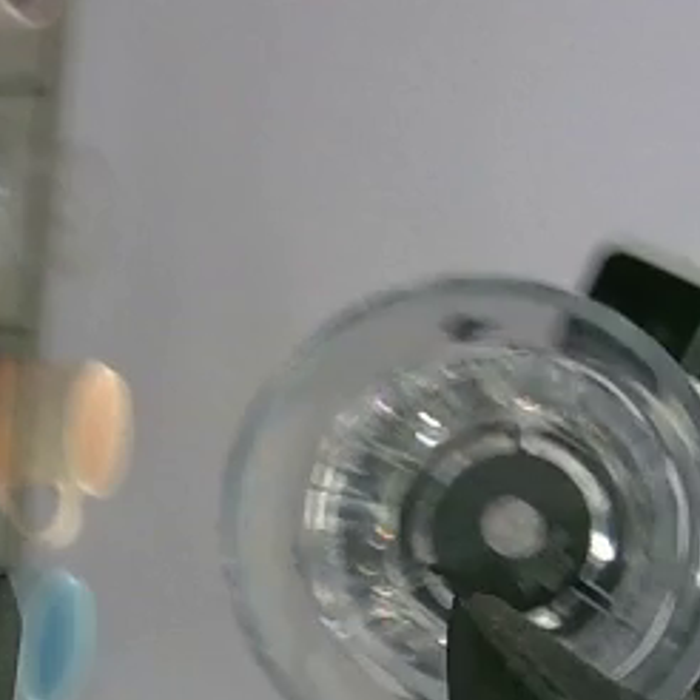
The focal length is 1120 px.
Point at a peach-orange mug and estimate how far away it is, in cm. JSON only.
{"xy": [38, 428], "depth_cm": 73.3}
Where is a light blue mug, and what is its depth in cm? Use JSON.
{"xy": [52, 598], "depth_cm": 75.6}
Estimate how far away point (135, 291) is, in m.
0.911
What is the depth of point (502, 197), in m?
0.830
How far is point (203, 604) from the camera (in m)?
0.904
